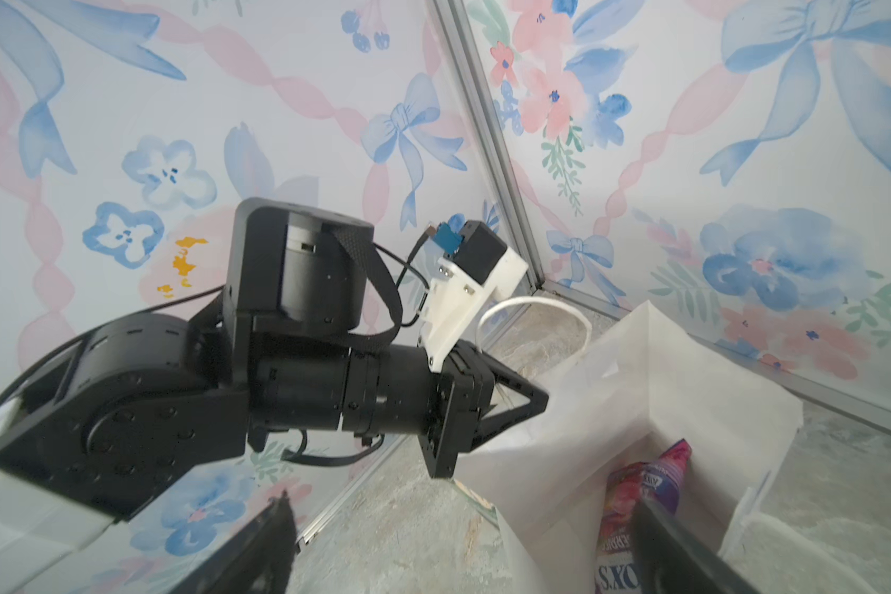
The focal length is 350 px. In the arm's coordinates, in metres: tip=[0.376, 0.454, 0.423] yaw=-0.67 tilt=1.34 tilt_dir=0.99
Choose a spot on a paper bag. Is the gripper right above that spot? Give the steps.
Paper bag: at (647, 390)
Where the gripper would land: below the image
Gap right in the image ≈ 0.108 m
Gap up in the image ≈ 0.183 m
Image right, in the arm's axes = (cos(yaw), sin(yaw)) = (cos(-0.67), sin(-0.67)) = (0.784, -0.621)
Image up, in the arm's axes = (-sin(yaw), cos(yaw)) = (0.621, 0.784)
Move = gap right · image right + gap up · image up = 0.108 · (0.784, -0.621) + 0.183 · (0.621, 0.784) = (0.198, 0.076) m
Target = tip + move = (0.376, 0.454) + (0.198, 0.076) = (0.574, 0.530) m
Distance to move = √(0.198² + 0.076²) = 0.212 m
Lined up (within 0.02 m)? 0.212 ≥ 0.02, so no
